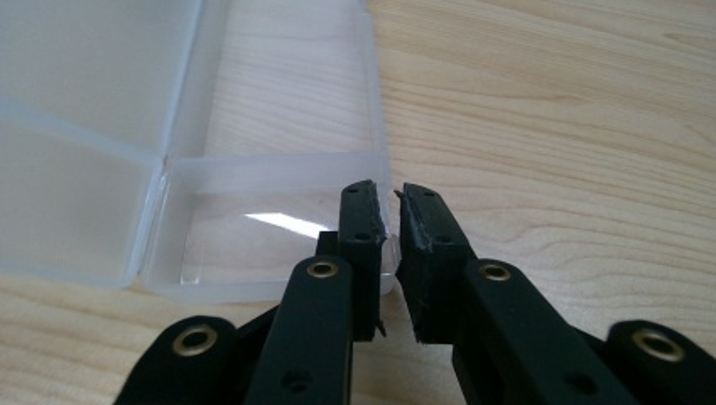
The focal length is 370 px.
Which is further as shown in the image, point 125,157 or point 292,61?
point 292,61

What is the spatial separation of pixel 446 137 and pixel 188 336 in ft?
0.396

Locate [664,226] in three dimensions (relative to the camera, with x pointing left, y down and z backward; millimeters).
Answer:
(-111, 9, -132)

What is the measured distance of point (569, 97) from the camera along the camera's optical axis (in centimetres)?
16.2

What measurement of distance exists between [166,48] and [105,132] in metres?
0.046

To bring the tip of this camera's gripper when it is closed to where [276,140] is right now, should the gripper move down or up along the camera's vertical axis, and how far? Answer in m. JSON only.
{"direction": "up", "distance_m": 0.027}

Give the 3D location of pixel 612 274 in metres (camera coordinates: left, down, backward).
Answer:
(-0.086, 0.024, -0.123)

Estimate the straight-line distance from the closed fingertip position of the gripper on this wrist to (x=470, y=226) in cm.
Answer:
3.6

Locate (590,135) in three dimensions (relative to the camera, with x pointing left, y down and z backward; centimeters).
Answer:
(-9.7, -2.8, -15.2)

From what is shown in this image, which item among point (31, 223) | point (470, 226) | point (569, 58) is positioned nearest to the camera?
point (31, 223)

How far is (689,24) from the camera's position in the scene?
0.615ft

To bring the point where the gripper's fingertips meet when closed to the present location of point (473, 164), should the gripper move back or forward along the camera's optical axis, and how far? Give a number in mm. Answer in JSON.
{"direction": "forward", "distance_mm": 31}

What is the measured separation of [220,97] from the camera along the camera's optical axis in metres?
0.135

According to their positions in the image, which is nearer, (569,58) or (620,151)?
(620,151)

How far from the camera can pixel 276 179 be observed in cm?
11.0

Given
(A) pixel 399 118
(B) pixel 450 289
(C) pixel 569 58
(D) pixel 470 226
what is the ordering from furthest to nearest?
(C) pixel 569 58
(A) pixel 399 118
(D) pixel 470 226
(B) pixel 450 289

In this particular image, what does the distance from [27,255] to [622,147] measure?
206mm

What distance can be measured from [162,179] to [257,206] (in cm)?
2.8

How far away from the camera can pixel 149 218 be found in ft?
0.327

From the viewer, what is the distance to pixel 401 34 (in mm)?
179

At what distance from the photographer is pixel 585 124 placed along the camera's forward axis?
6.08 inches

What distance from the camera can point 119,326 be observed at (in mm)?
112

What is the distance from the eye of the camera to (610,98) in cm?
16.2

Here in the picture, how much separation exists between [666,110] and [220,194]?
0.612 feet

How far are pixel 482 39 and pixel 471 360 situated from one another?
160 mm

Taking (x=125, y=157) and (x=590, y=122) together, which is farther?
(x=590, y=122)

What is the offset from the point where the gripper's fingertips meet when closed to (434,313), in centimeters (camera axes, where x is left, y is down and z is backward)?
(-0.7, 1.6, 3.6)
